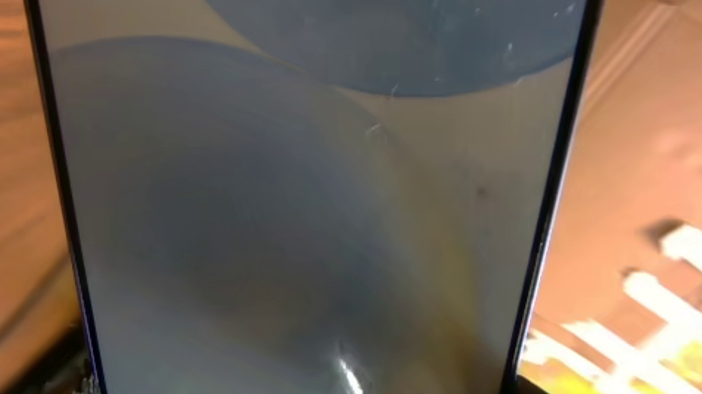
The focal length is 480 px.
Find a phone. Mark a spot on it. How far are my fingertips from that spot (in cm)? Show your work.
Where the fingertips would meet: at (301, 393), depth ≈ 9.5 cm
Phone: at (305, 224), depth ≈ 7.3 cm
Forward = object depth − fingertip depth = 7.3 − 9.5 = -2.2 cm
Right of the fingertips ≈ 0.1 cm
Down from the fingertips ≈ -3.4 cm
Distance = √(forward² + right² + down²) = √((-2.2)² + 0.1² + (-3.4)²) = 4.1 cm
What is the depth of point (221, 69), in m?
0.07
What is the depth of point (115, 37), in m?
0.07
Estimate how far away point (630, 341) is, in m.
0.97
